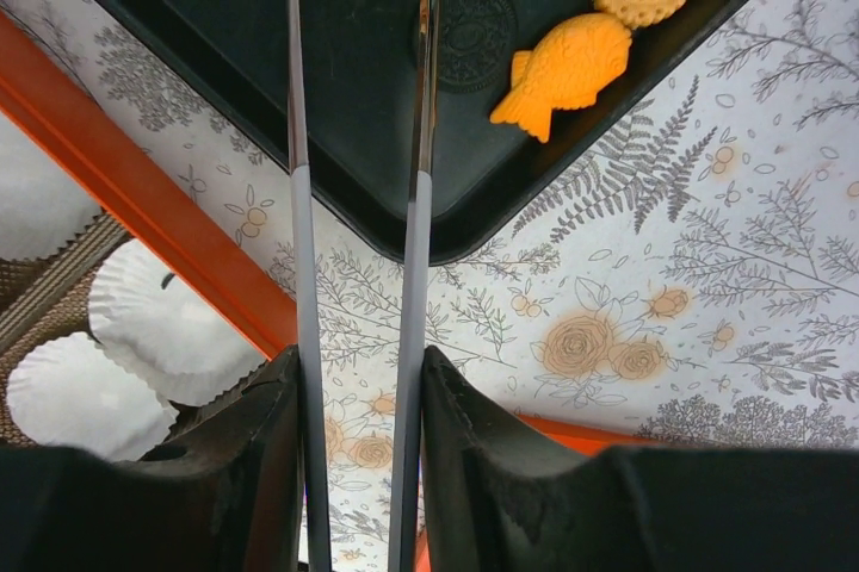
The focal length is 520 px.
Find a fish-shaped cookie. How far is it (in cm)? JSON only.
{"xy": [575, 62], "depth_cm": 21.9}
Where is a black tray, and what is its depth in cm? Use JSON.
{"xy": [216, 38], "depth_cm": 22.7}
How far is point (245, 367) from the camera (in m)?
0.281
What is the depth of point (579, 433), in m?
0.320
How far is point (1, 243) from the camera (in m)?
0.242
